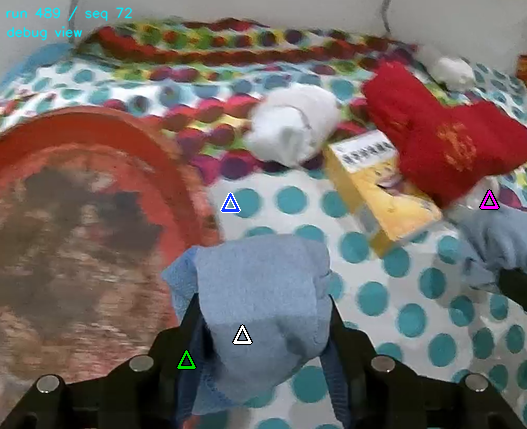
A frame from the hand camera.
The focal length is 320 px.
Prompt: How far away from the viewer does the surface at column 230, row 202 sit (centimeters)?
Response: 24.3 centimetres.

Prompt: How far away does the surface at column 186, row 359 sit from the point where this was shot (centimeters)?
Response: 7.6 centimetres.

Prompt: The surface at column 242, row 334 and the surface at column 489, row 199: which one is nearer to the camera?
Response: The surface at column 242, row 334.

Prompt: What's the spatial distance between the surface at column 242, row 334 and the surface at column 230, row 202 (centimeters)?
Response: 16.1 centimetres.

